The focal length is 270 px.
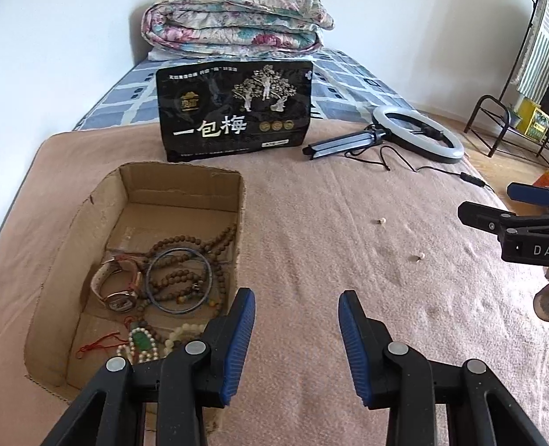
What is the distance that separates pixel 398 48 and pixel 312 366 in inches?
72.86

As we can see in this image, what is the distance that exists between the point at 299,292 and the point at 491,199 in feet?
1.62

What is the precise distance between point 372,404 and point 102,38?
37.01 inches

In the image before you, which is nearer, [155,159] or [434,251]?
[434,251]

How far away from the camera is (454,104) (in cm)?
165.5

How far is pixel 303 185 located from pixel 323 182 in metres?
0.04

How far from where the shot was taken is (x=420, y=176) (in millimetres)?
452

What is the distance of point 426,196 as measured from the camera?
413 millimetres

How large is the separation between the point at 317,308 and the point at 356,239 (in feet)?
0.37

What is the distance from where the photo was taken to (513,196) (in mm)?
199

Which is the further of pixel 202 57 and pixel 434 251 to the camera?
pixel 202 57

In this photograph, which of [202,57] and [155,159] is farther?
[202,57]

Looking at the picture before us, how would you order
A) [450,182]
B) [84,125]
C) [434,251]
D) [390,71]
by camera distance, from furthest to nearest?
[390,71]
[84,125]
[450,182]
[434,251]

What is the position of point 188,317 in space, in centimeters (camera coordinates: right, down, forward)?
(-8.2, 8.8, 23.5)

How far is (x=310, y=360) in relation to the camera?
0.22 meters

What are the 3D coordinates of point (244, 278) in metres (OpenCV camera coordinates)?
(-0.031, 0.057, 0.277)

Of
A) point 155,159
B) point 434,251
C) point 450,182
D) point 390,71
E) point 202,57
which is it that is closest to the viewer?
point 434,251

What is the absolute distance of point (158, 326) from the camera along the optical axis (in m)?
0.22

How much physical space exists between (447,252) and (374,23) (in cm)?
157.5

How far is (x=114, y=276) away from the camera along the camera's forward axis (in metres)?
0.25

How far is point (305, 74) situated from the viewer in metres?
0.37

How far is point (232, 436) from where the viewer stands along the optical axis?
0.17 meters

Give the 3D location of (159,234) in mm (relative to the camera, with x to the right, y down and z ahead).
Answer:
(-133, 13, 295)
